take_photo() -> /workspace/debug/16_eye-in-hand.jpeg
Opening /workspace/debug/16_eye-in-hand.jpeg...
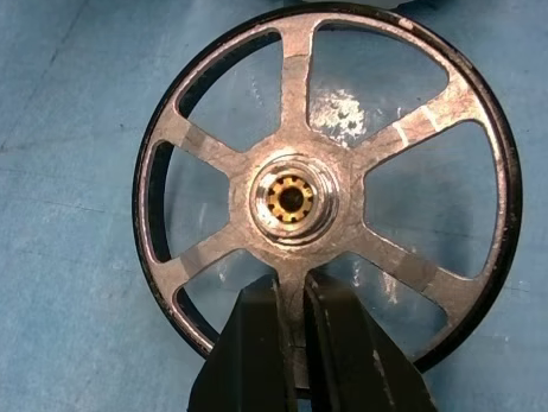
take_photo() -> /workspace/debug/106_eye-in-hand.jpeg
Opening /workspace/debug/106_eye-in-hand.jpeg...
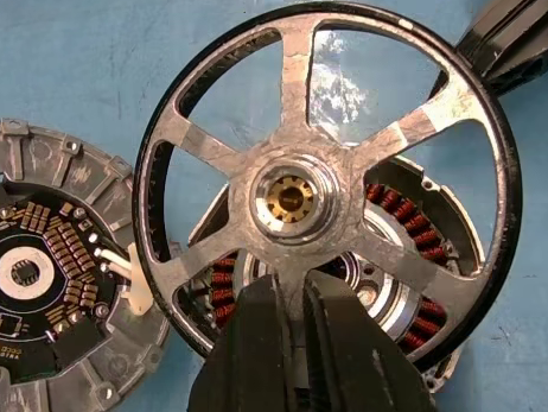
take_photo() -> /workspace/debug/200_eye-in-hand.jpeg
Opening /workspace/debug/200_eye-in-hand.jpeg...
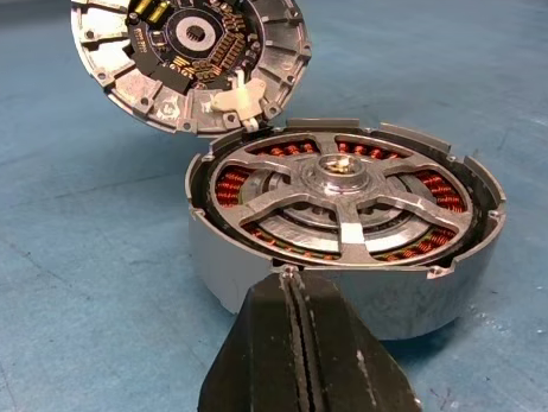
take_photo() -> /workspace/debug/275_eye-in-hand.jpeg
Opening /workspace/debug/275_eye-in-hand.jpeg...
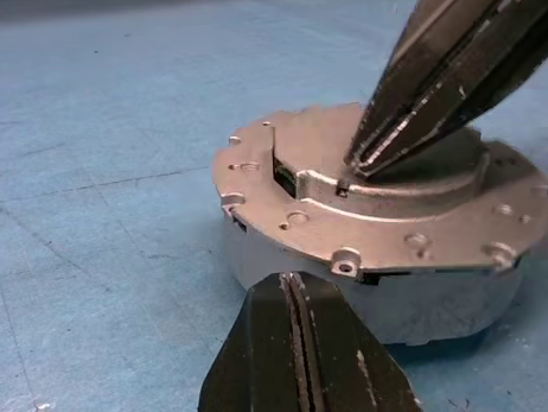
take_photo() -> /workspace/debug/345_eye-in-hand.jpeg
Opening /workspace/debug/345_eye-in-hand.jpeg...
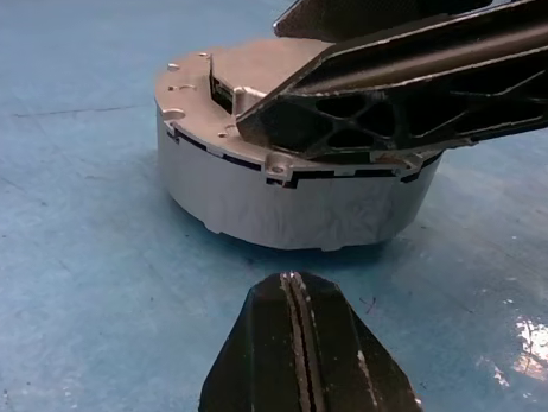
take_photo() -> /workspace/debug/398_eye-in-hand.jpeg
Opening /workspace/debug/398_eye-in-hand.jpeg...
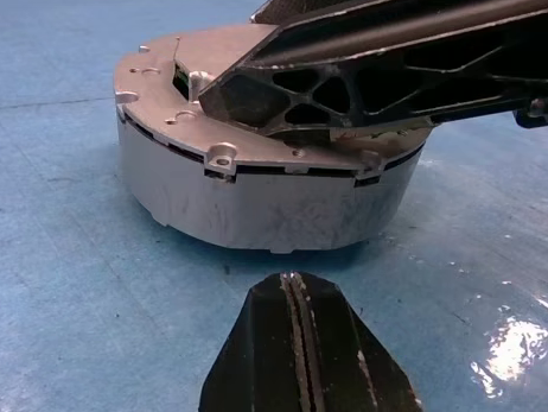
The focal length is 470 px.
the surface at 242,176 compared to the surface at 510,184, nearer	surface at 242,176
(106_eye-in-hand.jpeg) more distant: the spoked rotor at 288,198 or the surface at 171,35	surface at 171,35
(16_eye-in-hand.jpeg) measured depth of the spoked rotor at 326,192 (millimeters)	96
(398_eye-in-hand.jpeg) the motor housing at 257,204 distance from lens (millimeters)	116
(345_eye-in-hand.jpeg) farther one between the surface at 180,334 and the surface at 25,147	surface at 25,147
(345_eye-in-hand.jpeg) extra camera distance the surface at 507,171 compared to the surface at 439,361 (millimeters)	95
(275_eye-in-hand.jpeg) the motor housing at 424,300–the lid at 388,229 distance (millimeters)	18
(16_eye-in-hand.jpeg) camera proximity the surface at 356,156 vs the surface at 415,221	surface at 356,156
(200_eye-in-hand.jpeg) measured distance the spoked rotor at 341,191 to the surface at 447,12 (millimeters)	380
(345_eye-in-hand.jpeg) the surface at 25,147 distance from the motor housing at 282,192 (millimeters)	109
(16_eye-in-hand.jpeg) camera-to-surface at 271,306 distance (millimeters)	81
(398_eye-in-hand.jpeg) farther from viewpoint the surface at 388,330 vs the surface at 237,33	surface at 237,33
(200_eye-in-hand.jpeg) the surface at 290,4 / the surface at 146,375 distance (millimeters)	149
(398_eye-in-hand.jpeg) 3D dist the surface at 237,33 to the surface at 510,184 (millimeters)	129
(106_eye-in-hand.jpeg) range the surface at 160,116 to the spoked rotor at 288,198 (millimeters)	36
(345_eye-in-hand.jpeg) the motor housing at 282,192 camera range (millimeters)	125
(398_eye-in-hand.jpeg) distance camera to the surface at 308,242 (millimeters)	126
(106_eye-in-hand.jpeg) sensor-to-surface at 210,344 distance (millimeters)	108
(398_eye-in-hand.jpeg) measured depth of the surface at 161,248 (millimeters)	131
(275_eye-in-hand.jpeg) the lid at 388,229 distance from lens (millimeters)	110
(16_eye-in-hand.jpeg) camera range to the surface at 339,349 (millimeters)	71
